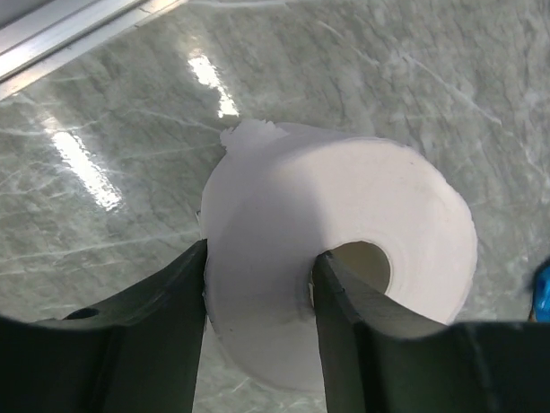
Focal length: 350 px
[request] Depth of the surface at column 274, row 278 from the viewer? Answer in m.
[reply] 0.127 metres
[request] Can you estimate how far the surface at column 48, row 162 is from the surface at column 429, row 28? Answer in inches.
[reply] 9.5 inches
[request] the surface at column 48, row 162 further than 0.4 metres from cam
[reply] No
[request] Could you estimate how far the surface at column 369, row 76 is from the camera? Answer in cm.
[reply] 21.9 centimetres
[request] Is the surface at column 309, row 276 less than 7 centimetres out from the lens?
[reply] No
